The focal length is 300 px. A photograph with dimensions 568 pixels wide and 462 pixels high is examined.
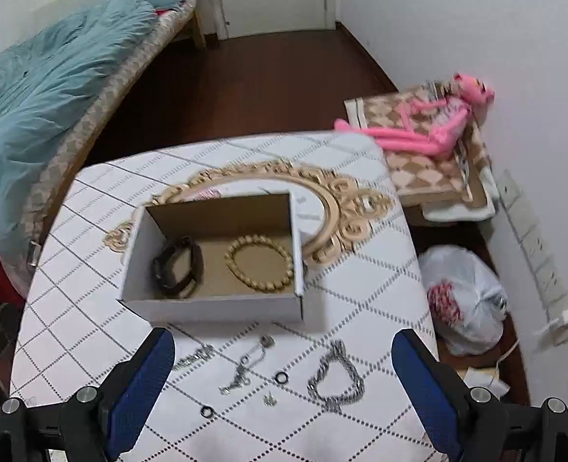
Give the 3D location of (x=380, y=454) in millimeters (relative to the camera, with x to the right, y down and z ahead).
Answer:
(94, 211, 218)

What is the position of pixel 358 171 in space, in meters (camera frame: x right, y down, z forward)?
(0.108, -0.087, 0.426)

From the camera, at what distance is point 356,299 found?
316mm

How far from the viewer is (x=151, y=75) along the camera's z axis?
5.784 feet

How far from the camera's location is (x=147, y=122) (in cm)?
137.6

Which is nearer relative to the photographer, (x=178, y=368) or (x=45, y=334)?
(x=178, y=368)

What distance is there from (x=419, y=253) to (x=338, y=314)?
0.572m

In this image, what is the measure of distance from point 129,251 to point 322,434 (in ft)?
0.885

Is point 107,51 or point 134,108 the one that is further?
point 134,108

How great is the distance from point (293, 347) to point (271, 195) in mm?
161

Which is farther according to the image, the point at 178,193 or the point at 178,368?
the point at 178,193

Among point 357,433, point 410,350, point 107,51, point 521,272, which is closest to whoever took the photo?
point 410,350

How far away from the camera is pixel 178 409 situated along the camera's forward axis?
25.7 centimetres

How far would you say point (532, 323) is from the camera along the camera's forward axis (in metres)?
0.517

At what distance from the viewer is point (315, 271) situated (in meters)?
0.340

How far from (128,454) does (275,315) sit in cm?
23.1

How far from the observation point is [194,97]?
1.467 metres

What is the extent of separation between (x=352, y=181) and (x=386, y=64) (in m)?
1.275

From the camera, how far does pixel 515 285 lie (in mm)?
599

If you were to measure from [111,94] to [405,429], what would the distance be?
1.064 metres

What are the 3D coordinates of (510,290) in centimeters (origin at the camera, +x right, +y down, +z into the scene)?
(59.8, 14.6, 61.6)

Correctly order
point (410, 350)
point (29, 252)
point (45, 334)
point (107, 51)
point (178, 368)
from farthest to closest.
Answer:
point (107, 51), point (29, 252), point (45, 334), point (178, 368), point (410, 350)

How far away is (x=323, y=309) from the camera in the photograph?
31.3 centimetres
